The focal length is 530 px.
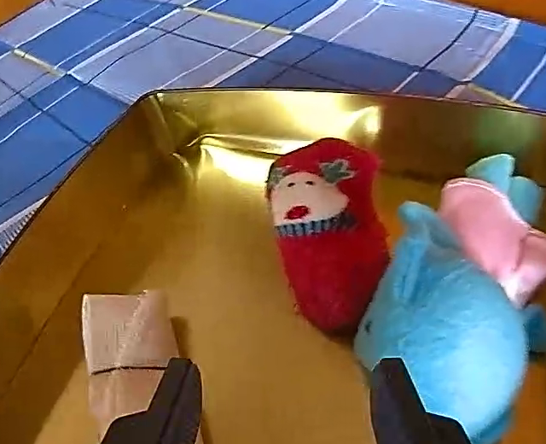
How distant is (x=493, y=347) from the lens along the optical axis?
0.512ft

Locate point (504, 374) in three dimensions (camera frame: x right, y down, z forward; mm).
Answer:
(77, 51, 158)

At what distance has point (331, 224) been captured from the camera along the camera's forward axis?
0.762ft

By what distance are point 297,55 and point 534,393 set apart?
1.061 feet

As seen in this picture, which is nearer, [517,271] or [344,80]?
[517,271]

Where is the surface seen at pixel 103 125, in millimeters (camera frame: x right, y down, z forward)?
(-136, -77, 402)

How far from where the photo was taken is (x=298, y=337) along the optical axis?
240 millimetres

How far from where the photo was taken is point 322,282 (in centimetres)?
22.5

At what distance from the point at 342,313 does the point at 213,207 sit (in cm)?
12.0

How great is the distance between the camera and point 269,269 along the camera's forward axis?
0.271 metres

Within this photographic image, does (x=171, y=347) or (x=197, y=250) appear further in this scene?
(x=197, y=250)

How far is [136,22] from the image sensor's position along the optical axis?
0.545 metres

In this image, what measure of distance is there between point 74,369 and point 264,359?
0.099m

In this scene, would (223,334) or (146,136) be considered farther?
(146,136)

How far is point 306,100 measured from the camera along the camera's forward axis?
0.975 ft

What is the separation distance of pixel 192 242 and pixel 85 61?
0.307 meters

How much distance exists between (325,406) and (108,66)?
0.396 metres

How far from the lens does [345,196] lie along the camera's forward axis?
0.795 feet

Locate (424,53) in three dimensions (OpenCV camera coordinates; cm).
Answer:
(11.9, -13.3, 38.8)

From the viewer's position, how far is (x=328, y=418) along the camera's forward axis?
8.25 inches

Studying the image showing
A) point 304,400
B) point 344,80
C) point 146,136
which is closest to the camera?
point 304,400

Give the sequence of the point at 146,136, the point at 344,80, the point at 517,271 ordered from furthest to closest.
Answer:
the point at 344,80 > the point at 146,136 > the point at 517,271

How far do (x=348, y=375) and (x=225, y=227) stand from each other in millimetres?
116
